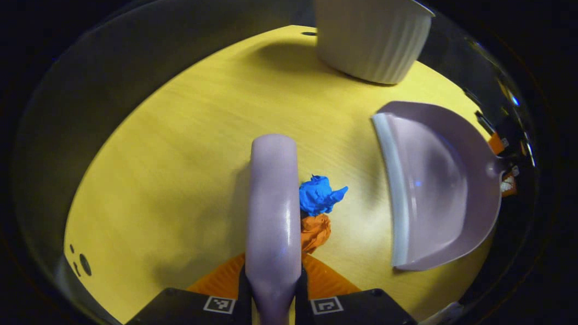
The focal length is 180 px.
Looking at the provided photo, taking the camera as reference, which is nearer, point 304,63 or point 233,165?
point 233,165

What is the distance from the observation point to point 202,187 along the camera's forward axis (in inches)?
6.07

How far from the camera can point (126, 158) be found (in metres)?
0.164

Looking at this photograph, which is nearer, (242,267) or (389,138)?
(242,267)

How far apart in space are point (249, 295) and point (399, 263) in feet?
0.480

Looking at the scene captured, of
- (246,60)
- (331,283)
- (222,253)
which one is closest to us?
(331,283)

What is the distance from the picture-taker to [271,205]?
0.363 feet

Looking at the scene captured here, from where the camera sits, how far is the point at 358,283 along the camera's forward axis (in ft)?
0.389

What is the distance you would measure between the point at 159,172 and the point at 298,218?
0.161 m

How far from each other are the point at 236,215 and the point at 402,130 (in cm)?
23.3

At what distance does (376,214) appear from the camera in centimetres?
15.1

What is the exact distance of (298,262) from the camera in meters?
0.097

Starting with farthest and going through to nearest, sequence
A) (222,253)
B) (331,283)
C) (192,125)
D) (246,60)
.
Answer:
(246,60) → (192,125) → (222,253) → (331,283)

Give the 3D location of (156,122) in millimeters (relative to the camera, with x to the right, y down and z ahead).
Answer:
(-184, -70, 191)

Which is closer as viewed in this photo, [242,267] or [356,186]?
[242,267]

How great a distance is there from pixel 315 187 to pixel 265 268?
0.078 metres

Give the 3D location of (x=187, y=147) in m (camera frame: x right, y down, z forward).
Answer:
(-0.113, -0.022, 0.174)

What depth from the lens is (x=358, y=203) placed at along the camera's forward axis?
15.5 cm

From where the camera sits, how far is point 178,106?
20.4 centimetres

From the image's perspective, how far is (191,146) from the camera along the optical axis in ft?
0.573

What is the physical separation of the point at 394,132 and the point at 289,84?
0.519 feet

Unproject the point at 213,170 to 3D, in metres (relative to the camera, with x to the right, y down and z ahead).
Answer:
(-0.074, 0.008, 0.163)

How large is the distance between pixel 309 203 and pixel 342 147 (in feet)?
0.278
